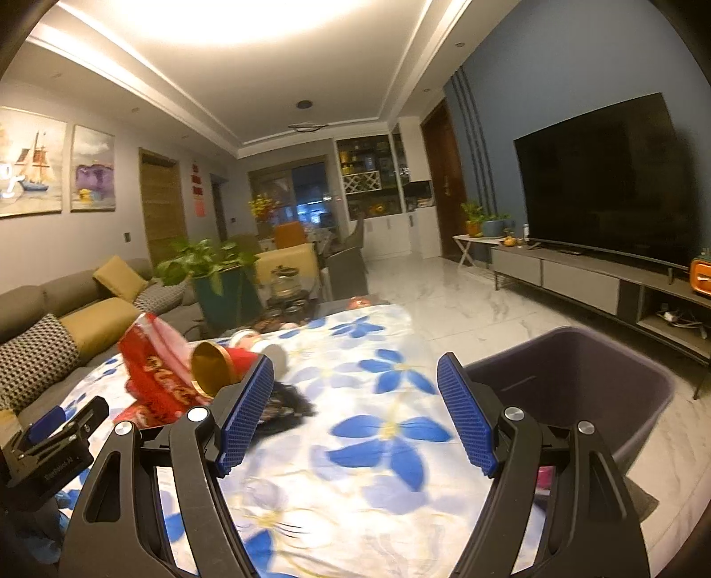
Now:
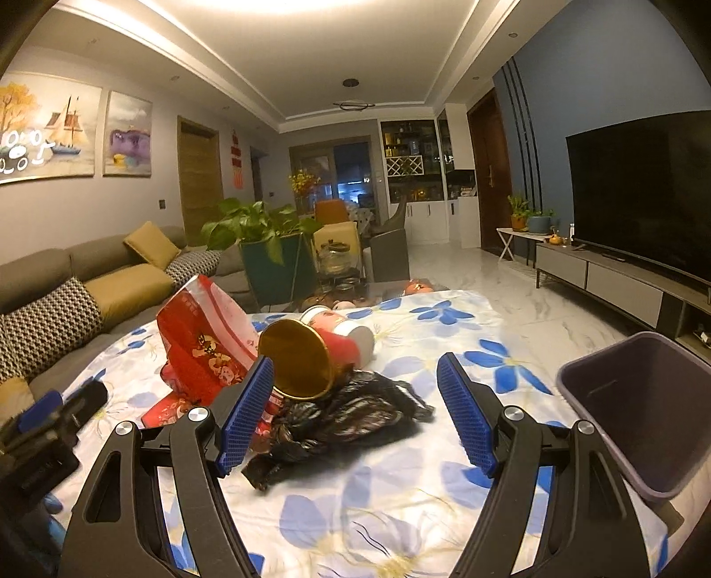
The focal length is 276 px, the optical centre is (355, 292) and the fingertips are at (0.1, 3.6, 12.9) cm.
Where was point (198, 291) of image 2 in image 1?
[146, 324]
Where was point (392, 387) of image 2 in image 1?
[283, 390]
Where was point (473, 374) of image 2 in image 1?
[362, 378]
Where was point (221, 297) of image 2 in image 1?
[163, 328]
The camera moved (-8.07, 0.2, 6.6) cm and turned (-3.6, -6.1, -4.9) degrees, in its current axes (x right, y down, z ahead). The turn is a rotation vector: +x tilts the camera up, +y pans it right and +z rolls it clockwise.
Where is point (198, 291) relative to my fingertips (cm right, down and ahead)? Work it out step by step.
Match in image 1: (146, 324)
Lens distortion: too large to triangulate
Estimated depth ≈ 19.0 cm
Right of the camera ≈ -12.2 cm
Down from the camera ≈ -0.1 cm
Offset = (right, down, depth) - fingertips = (-12.2, -0.1, 19.0) - (0.1, 3.6, 12.9) = (-12.3, -3.7, 6.1) cm
Would closing now pinch that exact spot? no
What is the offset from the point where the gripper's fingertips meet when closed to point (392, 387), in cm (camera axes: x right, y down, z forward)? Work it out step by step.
Match in image 1: (283, 390)
Lens distortion: too large to triangulate
Estimated depth ≈ 19.2 cm
Right of the camera ≈ 2.7 cm
Down from the camera ≈ 7.0 cm
Offset = (right, down, depth) - fingertips = (2.7, 7.0, 19.2) - (0.1, 3.6, 12.9) = (2.6, 3.4, 6.3) cm
Would closing now pinch that exact spot? no
